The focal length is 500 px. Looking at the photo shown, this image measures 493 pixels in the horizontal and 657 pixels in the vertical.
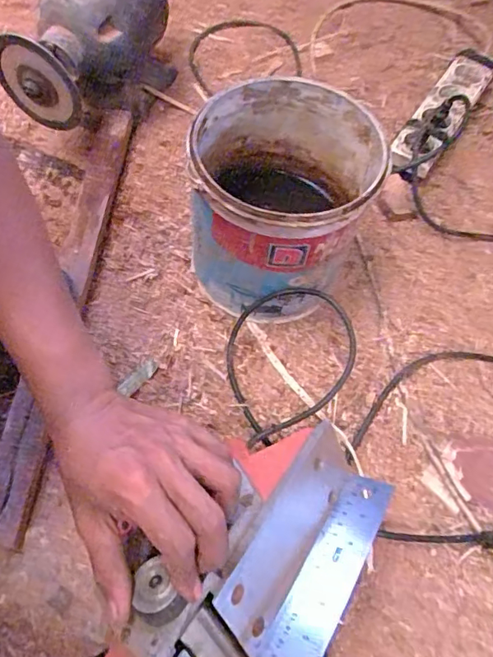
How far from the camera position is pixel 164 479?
1.006ft

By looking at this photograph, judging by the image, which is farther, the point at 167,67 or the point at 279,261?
the point at 167,67

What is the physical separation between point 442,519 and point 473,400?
0.134 metres

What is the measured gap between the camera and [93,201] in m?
0.642

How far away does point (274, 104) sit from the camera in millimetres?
528

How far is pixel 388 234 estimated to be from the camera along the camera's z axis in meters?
0.660

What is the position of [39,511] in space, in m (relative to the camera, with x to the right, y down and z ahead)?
(-0.194, 0.170, 0.466)

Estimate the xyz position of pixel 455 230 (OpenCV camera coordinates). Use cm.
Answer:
(27.6, -13.3, 68.8)

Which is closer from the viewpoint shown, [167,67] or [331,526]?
[331,526]

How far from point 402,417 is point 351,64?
0.605 meters

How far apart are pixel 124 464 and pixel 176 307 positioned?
0.955ft

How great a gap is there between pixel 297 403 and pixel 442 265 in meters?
0.277

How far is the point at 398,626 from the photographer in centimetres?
47.2

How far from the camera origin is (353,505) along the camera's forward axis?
1.417 ft

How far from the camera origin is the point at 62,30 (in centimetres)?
58.8

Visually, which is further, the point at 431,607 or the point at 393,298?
the point at 393,298

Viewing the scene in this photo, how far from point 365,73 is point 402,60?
0.251ft

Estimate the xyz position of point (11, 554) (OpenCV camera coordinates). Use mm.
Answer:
(-212, 202, 449)

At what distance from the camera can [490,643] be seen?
1.570ft

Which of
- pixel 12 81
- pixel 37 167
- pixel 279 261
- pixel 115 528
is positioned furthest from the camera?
pixel 37 167

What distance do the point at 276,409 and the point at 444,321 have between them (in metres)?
0.240

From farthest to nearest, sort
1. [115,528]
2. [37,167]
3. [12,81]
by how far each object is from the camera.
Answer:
[37,167] > [12,81] > [115,528]

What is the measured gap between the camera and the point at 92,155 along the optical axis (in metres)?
0.664
